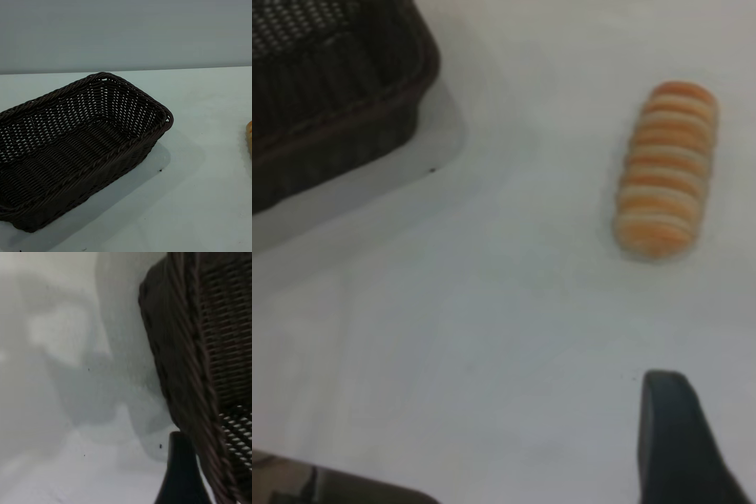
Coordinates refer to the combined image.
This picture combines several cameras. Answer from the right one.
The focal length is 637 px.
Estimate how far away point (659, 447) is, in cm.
9.5
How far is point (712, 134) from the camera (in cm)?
49.1
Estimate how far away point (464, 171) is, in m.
0.52
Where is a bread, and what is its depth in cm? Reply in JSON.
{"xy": [668, 167], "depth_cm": 46.2}
